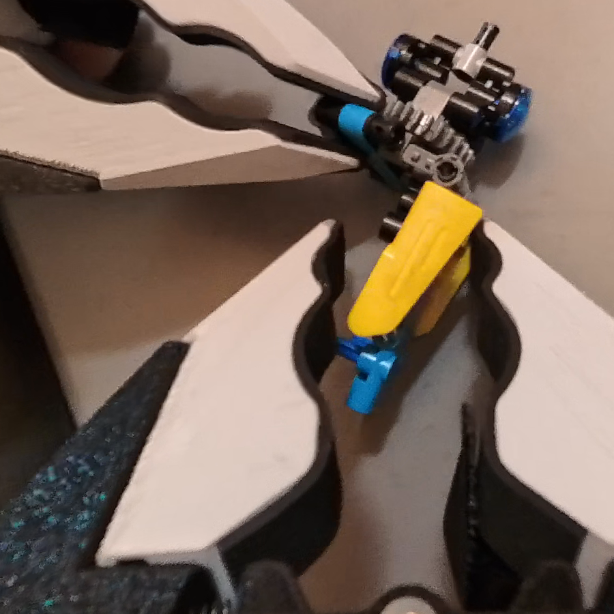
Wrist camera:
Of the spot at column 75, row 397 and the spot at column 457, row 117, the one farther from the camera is the spot at column 75, row 397.
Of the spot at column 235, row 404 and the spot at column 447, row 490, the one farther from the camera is the spot at column 447, row 490.
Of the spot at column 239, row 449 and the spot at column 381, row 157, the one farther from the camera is the spot at column 381, row 157.
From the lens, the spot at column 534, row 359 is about 8 cm away.
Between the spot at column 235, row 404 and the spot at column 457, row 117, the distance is 9 cm.
